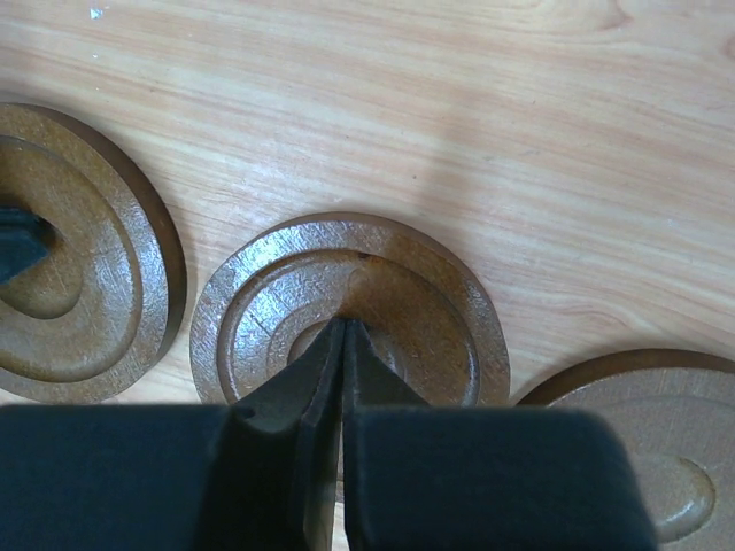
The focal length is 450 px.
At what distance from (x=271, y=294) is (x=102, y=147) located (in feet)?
0.230

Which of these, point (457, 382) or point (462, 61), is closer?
point (462, 61)

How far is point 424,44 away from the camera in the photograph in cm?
12.3

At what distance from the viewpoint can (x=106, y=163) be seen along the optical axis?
0.447 feet

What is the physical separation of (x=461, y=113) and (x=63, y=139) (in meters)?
0.121

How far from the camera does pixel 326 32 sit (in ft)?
0.412

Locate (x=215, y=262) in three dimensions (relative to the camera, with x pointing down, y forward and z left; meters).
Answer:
(-0.004, 0.155, 0.052)

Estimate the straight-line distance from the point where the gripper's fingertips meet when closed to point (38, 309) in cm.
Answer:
11.5

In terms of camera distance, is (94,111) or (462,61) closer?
(462,61)

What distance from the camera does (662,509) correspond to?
0.503ft

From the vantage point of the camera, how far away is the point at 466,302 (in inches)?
5.40

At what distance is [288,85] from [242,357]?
91mm

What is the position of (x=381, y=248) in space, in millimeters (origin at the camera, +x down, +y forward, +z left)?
(-7, 136, -5)

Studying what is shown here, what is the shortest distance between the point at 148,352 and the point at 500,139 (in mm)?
138

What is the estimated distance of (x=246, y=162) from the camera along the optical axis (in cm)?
14.1

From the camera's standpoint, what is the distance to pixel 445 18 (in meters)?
0.120

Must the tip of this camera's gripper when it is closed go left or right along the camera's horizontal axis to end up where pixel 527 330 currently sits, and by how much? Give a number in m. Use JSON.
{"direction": "right", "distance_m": 0.060}

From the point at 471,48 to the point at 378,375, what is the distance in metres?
0.091

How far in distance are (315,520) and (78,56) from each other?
0.150m

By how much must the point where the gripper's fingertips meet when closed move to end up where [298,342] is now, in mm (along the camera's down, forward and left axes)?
(4, 3, 16)

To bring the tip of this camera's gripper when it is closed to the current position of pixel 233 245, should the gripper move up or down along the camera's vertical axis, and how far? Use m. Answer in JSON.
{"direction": "up", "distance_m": 0.029}

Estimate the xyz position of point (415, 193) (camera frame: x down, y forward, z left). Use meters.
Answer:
(-0.024, 0.137, -0.016)

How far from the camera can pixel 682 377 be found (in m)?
0.133

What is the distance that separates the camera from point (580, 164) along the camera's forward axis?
0.127m
